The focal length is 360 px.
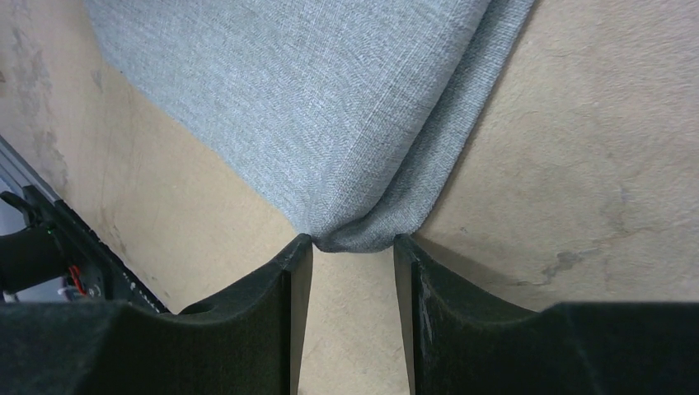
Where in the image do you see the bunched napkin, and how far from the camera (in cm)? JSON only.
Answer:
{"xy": [330, 107], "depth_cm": 14.8}

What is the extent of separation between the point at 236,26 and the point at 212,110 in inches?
1.94

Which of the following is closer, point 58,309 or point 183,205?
point 58,309

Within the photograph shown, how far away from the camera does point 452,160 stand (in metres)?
0.13

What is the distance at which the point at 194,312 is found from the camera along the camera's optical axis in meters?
0.07

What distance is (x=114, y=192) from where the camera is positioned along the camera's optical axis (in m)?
0.32

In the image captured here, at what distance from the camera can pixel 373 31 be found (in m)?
0.13

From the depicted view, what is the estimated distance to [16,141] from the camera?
1.457 ft

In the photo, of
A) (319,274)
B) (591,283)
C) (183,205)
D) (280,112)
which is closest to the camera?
(591,283)

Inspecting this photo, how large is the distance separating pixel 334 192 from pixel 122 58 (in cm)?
18.6

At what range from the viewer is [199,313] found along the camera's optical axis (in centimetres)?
6.9

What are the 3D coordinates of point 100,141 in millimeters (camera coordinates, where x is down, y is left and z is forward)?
(-53, 220, 305)

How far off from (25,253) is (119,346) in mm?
475

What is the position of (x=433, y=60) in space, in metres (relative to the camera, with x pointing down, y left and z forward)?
(-0.048, -0.026, 0.119)

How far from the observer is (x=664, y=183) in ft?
0.33

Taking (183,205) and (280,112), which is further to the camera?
(183,205)

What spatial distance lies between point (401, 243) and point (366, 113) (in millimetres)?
50

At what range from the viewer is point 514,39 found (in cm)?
11.2
